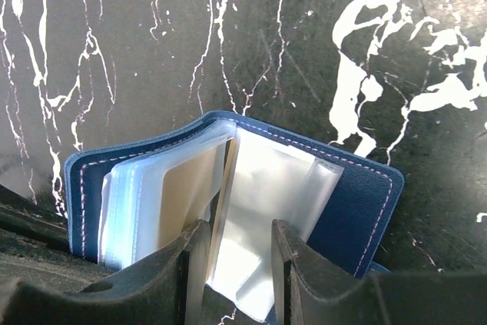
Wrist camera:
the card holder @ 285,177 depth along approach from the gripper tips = 0.010 metres
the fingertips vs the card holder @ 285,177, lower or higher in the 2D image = lower
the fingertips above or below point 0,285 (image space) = above
